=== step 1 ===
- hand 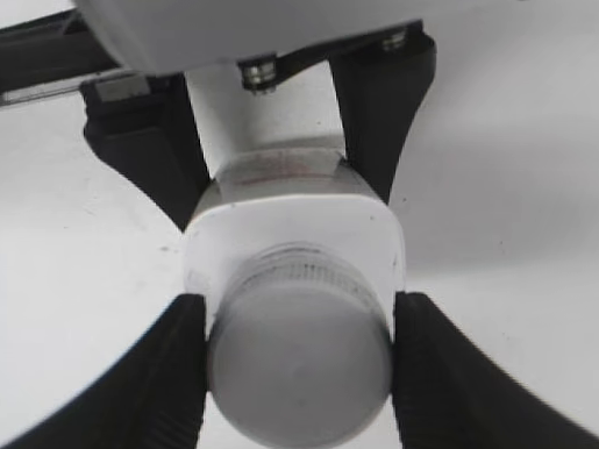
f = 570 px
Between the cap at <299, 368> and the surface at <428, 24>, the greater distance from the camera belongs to the surface at <428, 24>.
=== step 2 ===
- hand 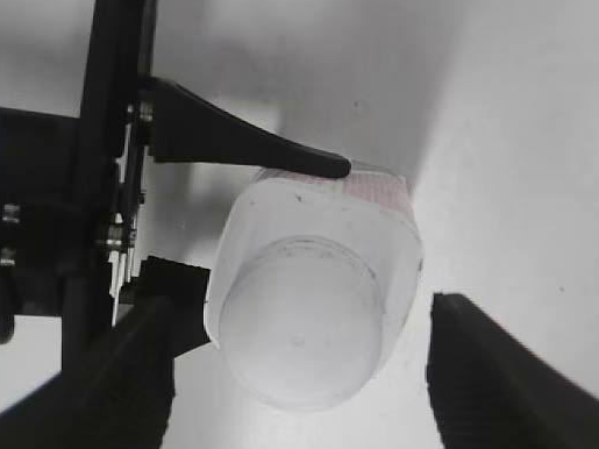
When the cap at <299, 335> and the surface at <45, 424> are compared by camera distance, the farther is the cap at <299, 335>.
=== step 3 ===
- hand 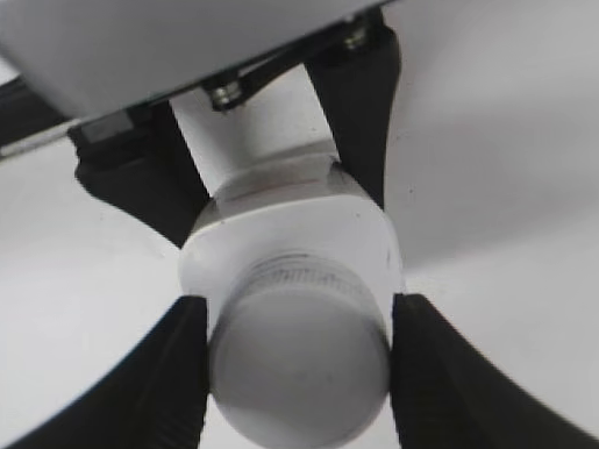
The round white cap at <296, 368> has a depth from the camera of 0.12 meters.
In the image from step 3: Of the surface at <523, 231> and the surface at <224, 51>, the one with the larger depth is the surface at <523, 231>.
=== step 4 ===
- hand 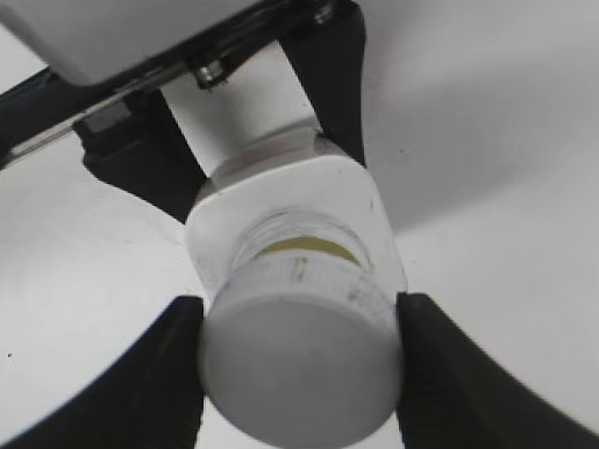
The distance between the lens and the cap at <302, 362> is 0.10 meters.
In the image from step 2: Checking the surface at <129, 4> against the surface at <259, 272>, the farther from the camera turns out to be the surface at <129, 4>.
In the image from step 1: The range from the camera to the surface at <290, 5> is 0.07 meters.
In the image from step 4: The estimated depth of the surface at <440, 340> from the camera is 0.10 meters.
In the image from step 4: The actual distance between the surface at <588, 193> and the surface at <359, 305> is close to 0.19 meters.
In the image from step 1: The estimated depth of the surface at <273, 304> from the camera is 0.11 meters.
